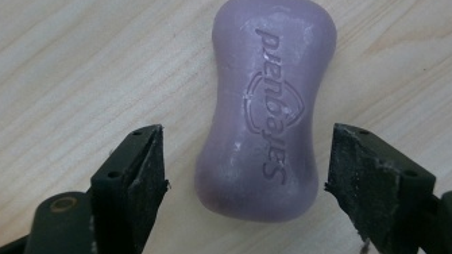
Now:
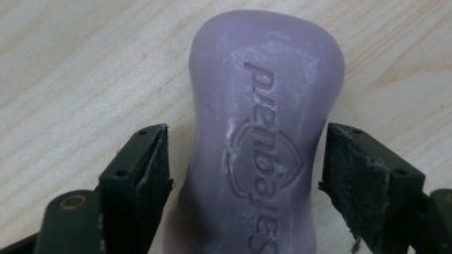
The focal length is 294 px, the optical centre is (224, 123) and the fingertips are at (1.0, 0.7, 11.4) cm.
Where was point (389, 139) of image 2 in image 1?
[379, 99]
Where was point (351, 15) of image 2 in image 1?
out of view
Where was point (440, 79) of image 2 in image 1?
[422, 46]
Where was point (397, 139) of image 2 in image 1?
[386, 99]
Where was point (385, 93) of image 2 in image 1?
[374, 60]
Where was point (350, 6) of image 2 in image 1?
out of view
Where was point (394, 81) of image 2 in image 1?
[382, 50]
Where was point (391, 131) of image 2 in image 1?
[381, 92]
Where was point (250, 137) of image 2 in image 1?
[262, 86]
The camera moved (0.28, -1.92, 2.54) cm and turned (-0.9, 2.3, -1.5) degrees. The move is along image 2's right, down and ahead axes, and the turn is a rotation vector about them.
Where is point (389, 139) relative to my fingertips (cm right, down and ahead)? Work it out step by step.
Same point in image 1: (379, 99)
Lens distortion: small
Corrected for the turn = (379, 99) rotated by (0.9, -2.3, 1.5) degrees = (365, 99)
Parallax in y = 99 - 139 = -40 px
Pixels from centre = 99 - 123 = -24 px
Depth = (focal length * move down - pixels from centre * move ahead) / parallax = (294 * (-1.92) - (-24) * 2.54) / (-40) = (-564.48 - (-60.96)) / (-40) = -503.52 / (-40) = 12.6 cm
Right of the camera = (x - centre x) * depth / focal length = (389 - 224) * 12.6 / 294 = 7.1 cm
Down from the camera = (y - centre y) * depth / focal length = (139 - 123) * 12.6 / 294 = 0.7 cm
Offset = (right, down, depth) - fingertips = (7.1, 0.7, 12.6) - (1.0, 0.7, 11.4) = (6.1, 0.0, 1.2) cm
Is that point where the fingertips would close? no
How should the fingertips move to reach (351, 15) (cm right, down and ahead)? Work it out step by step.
Same point in image 1: out of view, so can't triangulate
Estimated depth ~ 11.9 cm
Right of the camera = (x - centre x) * depth / focal length = (351 - 224) * 11.9 / 294 = 5.1 cm
Down from the camera = (y - centre y) * depth / focal length = (15 - 123) * 11.9 / 294 = -4.4 cm
Offset = (right, down, depth) - fingertips = (5.1, -4.4, 11.9) - (1.0, 0.7, 11.4) = (4.1, -5.1, 0.5) cm
Is that point where the fingertips would close? no
